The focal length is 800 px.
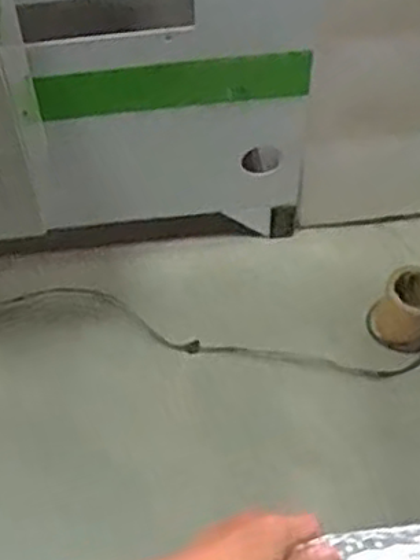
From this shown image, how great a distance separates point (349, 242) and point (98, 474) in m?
0.676

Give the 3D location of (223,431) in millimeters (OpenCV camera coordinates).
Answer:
(21, 266, 1466)

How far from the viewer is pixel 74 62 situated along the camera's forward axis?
1230mm

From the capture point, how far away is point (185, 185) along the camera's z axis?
149.9 cm

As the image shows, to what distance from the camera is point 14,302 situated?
155.2 cm

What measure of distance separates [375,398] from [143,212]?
53.9 centimetres

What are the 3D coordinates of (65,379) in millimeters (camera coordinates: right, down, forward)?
(-274, 186, 1515)

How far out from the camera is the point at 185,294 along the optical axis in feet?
5.126

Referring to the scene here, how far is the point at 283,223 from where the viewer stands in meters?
1.620

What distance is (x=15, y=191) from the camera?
1149 millimetres

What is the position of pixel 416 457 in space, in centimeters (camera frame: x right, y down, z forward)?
(33.4, 28.6, 138.7)

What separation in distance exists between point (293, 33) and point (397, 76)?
213mm

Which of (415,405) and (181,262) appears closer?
(415,405)

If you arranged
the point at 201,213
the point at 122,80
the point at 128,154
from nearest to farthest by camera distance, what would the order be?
1. the point at 122,80
2. the point at 128,154
3. the point at 201,213

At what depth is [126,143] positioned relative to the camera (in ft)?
4.580

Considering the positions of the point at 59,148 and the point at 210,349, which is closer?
the point at 59,148

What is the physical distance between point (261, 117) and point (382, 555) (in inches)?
36.45

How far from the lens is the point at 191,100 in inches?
52.45

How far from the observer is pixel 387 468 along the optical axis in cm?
138.9

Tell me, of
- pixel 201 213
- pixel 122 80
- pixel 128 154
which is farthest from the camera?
pixel 201 213

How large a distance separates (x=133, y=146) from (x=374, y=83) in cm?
42.7

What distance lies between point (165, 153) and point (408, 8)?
0.475 m

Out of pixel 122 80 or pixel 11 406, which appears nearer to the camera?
pixel 122 80
